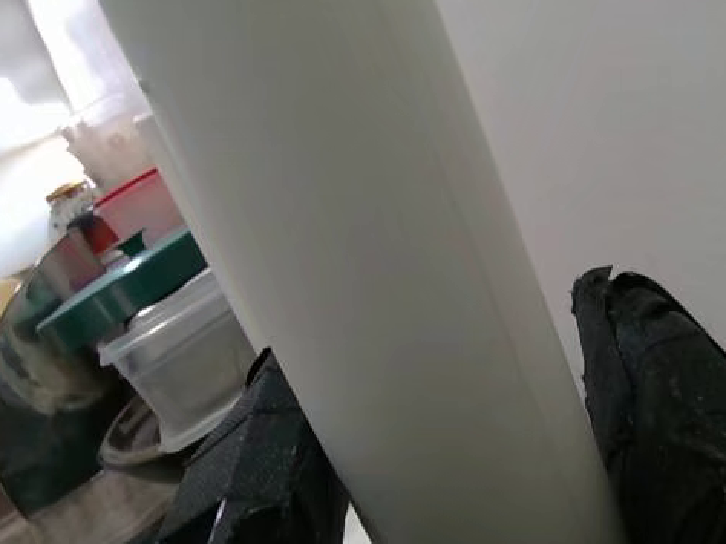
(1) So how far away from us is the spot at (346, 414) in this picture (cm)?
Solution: approximately 6.3 centimeters
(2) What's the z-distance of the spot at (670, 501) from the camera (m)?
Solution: approximately 0.061 meters
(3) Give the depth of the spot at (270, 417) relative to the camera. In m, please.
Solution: approximately 0.069 meters
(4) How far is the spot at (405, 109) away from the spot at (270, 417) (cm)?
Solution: approximately 3.6 centimeters
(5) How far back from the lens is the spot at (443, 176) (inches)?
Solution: approximately 2.2 inches
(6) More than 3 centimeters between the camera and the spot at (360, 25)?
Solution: yes
